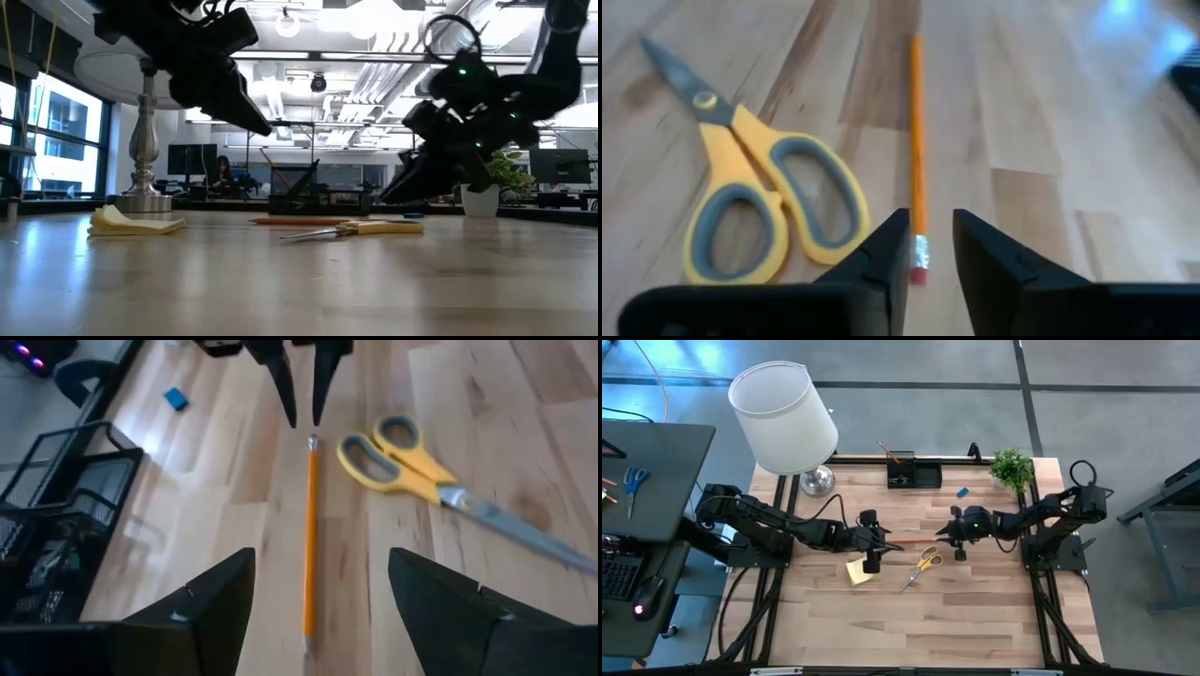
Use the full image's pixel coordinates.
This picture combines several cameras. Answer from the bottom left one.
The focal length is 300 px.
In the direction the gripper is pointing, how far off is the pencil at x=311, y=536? 4.8in
